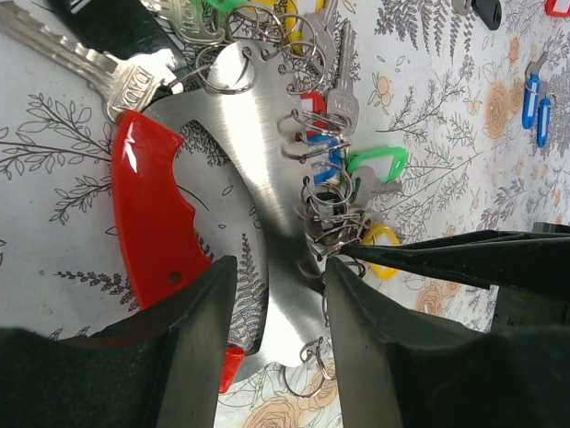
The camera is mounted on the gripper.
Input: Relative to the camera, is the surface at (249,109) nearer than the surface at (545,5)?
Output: yes
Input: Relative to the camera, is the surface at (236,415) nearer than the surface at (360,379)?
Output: no
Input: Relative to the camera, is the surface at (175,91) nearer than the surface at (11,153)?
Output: no
